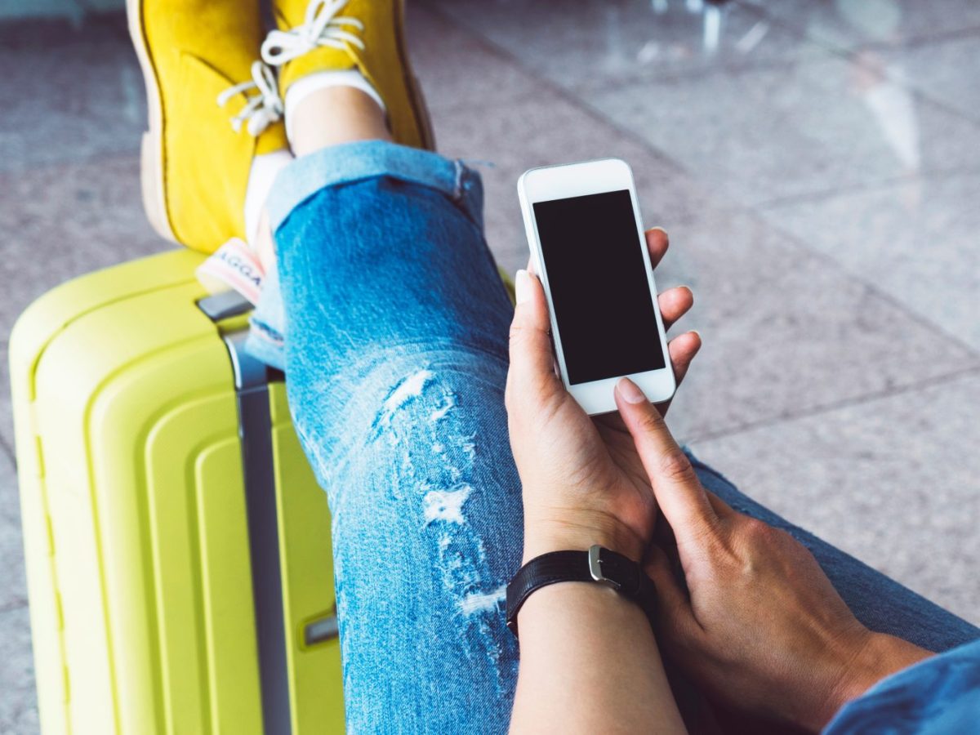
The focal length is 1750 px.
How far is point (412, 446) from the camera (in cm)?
88.1
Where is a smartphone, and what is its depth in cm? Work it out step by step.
Position in the image: (596, 280)
Edges: (568, 165), (613, 410)
Apparent span = √((613 − 568)² + (410 − 165)²) = 249 px
Physical span ≈ 12.7 cm
Distance from the camera = focal length × physical span ÷ apparent span = 1750 × 12.7 ÷ 249 = 89.3 cm
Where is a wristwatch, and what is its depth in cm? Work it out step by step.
Position in the image: (581, 572)
Edges: (506, 585), (646, 575)
Apparent span = √((646 − 506)² + (585 − 575)²) = 140 px
Physical span ≈ 6.3 cm
Distance from the camera = focal length × physical span ÷ apparent span = 1750 × 6.3 ÷ 140 = 78.8 cm
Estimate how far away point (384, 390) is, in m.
0.91
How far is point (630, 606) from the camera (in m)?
0.79
